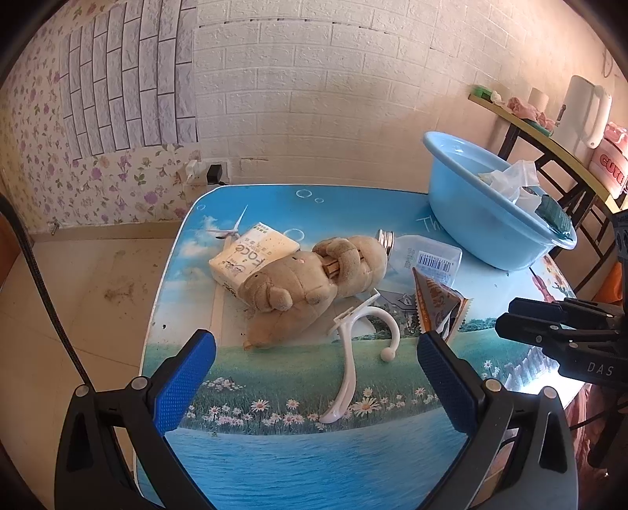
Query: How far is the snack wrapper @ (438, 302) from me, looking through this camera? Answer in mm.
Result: 163 millimetres.
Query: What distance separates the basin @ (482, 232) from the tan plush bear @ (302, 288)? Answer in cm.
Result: 20.4 centimetres.
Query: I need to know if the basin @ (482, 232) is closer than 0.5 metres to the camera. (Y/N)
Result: Y.
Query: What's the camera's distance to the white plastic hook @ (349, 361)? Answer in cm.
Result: 14.5 centimetres.
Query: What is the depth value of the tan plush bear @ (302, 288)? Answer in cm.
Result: 13.8 centimetres.
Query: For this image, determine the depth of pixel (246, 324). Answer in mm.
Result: 167 millimetres.
